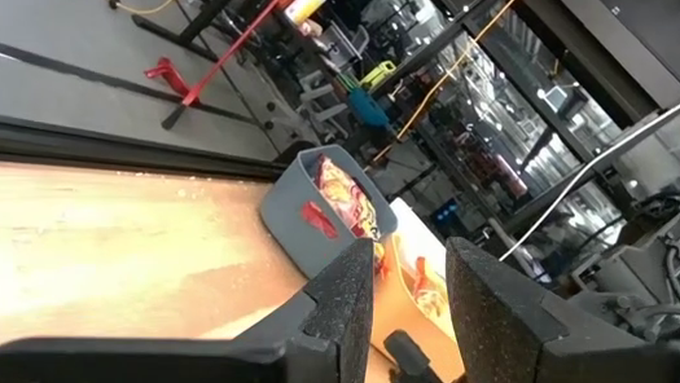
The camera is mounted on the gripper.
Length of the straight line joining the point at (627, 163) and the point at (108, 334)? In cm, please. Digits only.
364.5

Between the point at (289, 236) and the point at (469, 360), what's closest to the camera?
point at (469, 360)

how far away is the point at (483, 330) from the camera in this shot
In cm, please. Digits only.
7.8

